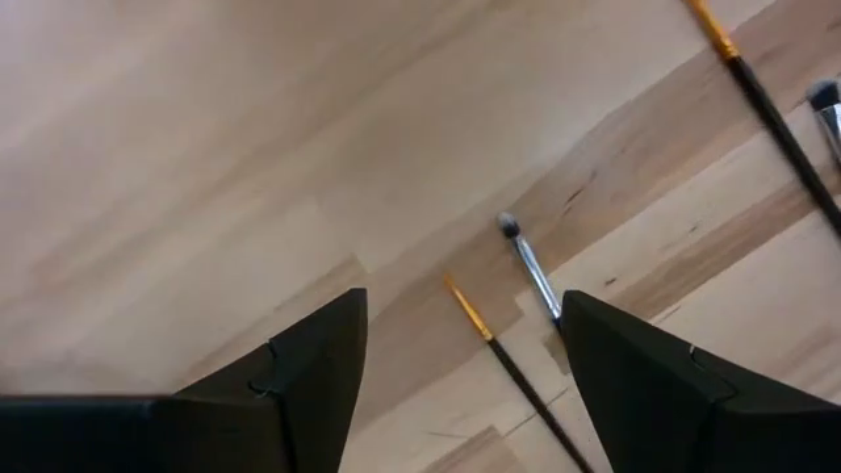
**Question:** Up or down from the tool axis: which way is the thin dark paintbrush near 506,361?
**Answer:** down

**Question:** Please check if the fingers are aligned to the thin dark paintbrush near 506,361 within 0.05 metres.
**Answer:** No.

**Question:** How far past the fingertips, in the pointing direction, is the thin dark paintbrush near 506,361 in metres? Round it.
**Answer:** 0.07

